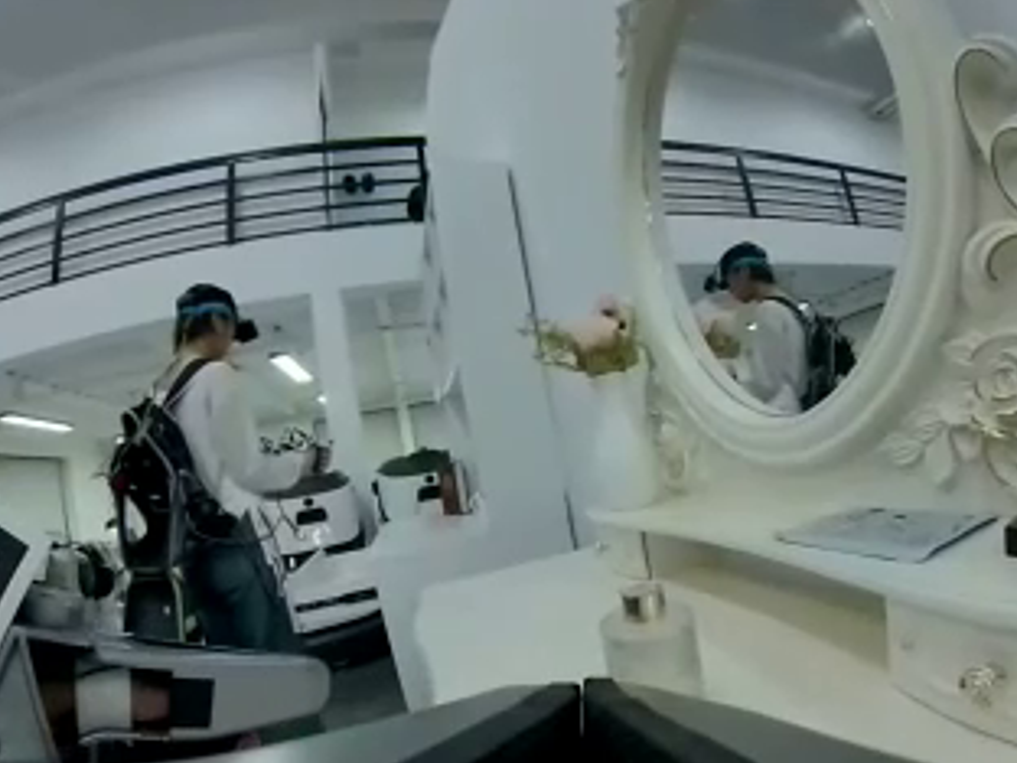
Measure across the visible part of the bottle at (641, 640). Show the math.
True span ~ 6.0 cm
Edge pixels: (605, 644), (696, 636)
Span in pixels = sqrt((696 - 605)**2 + (644 - 636)**2) = 91 px
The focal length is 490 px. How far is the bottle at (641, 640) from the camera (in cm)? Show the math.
Distance = focal length * true span / span in pixels = 490 * 6.0 / 91 = 32.3 cm
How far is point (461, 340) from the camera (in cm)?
139.6
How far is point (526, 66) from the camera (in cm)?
118.0
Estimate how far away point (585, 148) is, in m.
0.952
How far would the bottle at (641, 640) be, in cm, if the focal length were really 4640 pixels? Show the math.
Distance = focal length * true span / span in pixels = 4640 * 6.0 / 91 = 305.9 cm
